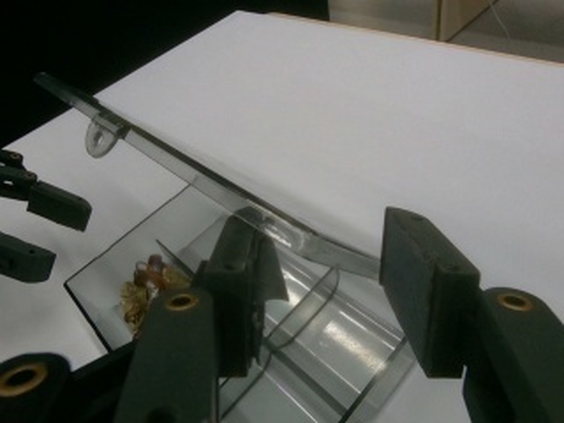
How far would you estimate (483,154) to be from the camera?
292 mm

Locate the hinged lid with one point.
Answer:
[171,159]

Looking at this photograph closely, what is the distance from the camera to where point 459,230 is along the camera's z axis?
253 millimetres

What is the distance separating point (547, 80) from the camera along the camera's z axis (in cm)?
33.2

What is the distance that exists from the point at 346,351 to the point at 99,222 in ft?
0.812

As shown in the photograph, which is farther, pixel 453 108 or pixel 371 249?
pixel 453 108

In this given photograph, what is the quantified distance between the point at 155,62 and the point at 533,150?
19.33 inches

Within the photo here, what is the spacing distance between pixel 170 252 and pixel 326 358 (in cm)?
13.5

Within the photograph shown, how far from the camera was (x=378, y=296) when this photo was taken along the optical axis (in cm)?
23.1

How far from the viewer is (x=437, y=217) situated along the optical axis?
0.264 metres

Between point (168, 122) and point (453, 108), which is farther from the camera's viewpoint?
point (168, 122)

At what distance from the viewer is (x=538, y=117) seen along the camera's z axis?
305 millimetres

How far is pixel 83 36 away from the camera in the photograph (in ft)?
2.160

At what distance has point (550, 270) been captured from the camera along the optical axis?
0.221 meters

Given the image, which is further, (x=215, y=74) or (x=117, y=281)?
(x=215, y=74)

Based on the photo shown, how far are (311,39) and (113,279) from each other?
0.381 metres

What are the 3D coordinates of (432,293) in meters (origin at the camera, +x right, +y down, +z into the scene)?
(0.029, 0.016, 0.072)

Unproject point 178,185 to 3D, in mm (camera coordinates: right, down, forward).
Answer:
(-94, -23, 352)
